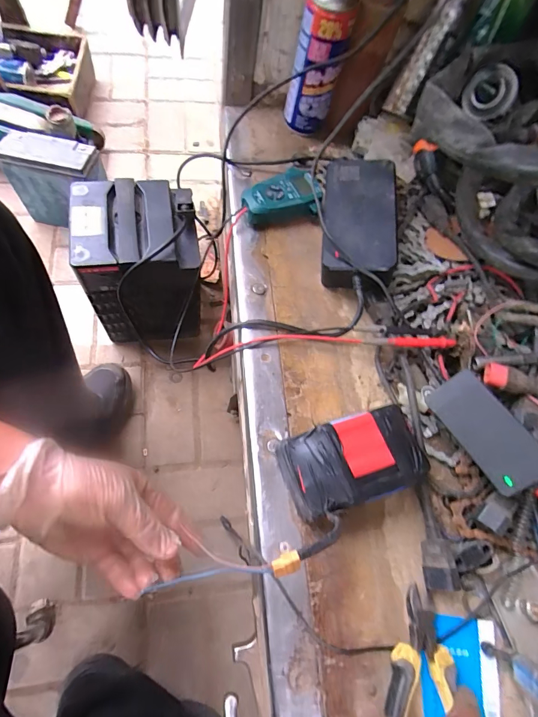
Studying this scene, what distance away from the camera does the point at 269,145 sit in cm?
56.6

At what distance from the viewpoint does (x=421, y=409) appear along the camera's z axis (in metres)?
0.427

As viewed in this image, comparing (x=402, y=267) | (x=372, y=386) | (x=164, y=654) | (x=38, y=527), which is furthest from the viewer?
(x=164, y=654)

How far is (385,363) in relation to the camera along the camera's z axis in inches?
17.90

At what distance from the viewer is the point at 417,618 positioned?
33.6 cm

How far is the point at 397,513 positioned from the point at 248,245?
0.362 metres

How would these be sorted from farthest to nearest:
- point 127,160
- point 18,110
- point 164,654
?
1. point 127,160
2. point 18,110
3. point 164,654

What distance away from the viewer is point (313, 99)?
533mm

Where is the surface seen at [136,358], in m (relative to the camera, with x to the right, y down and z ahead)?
(-0.265, 0.001, 0.704)

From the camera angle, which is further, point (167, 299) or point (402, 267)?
point (167, 299)

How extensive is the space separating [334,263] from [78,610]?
2.080ft

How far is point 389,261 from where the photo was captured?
427 mm

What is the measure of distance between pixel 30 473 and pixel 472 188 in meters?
0.541

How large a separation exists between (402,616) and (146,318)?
1.807ft

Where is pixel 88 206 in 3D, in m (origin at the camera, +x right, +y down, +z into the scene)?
(-0.257, -0.215, 0.502)

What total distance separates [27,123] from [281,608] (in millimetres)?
1009

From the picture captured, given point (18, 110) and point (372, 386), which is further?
point (18, 110)

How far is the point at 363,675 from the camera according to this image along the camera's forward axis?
1.059ft

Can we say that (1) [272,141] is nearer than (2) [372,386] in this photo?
No

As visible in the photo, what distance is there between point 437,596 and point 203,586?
0.379 metres

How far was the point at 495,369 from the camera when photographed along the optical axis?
1.346 ft

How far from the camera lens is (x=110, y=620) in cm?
53.4

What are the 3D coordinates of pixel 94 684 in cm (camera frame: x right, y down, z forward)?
(-22.9, 42.7, 45.6)
